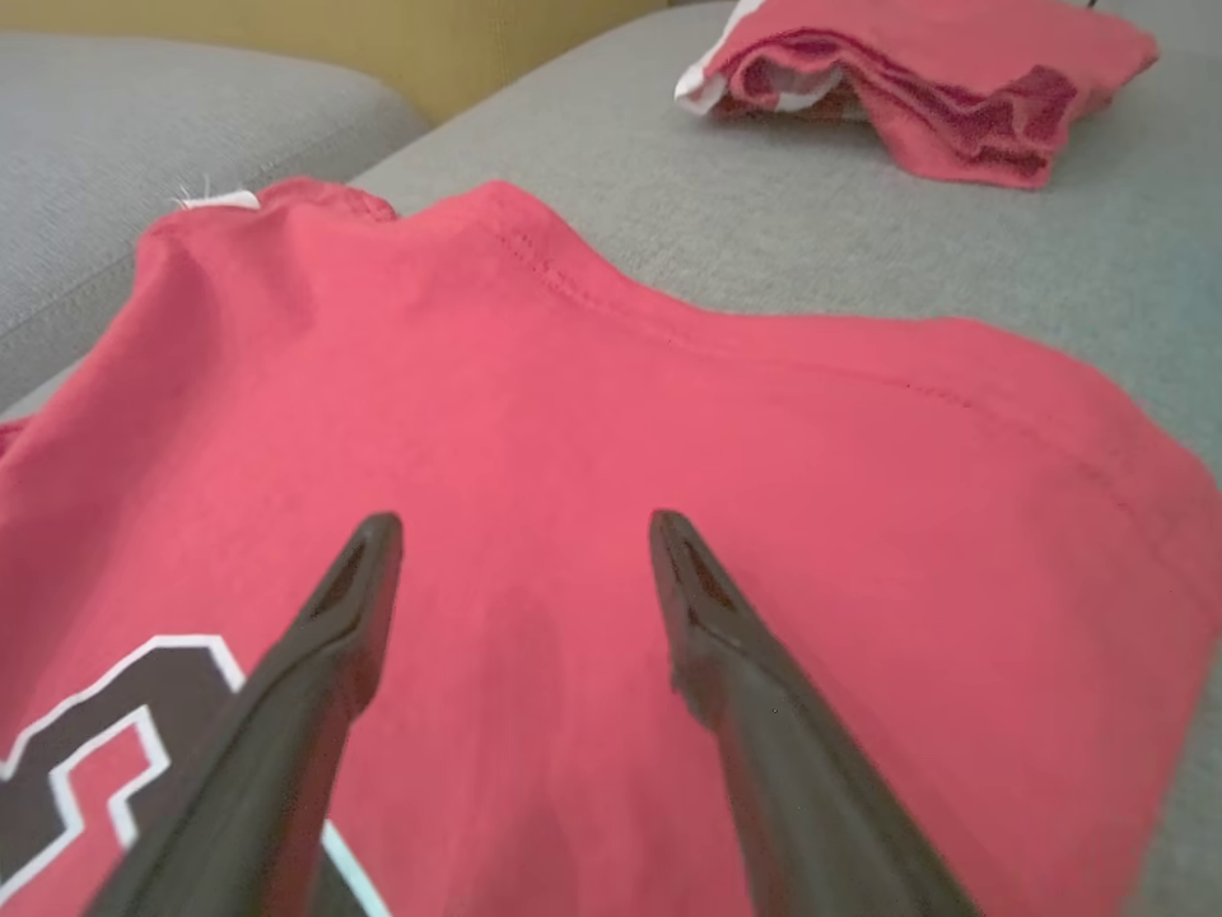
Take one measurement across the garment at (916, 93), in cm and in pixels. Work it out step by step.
True size ≈ 14.9 cm
Edge pixels: (676, 93), (1114, 93)
Size in the image = 1114 − 676 = 438 px
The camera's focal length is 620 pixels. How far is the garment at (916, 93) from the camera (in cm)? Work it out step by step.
Distance = focal length × true size / size in the image = 620 × 14.9 / 438 = 21.1 cm
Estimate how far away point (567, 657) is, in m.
0.122
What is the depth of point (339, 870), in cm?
10.5
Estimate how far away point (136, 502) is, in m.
0.160
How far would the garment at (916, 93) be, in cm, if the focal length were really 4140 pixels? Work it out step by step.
Distance = focal length × true size / size in the image = 4140 × 14.9 / 438 = 140.8 cm
